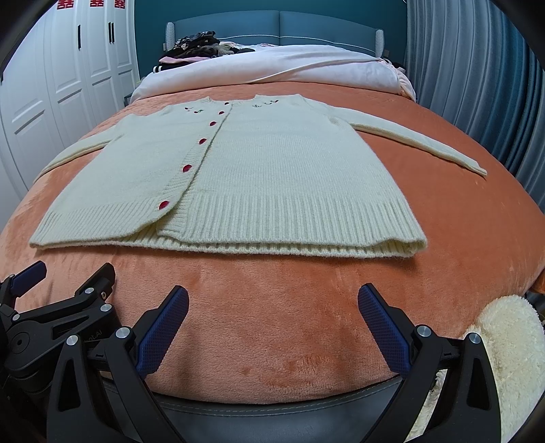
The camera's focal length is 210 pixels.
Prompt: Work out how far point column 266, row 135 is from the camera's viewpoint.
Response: ~31.0 centimetres

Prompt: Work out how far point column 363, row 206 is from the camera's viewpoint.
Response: ~19.0 centimetres

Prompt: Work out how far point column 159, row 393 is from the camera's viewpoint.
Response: ~9.2 centimetres

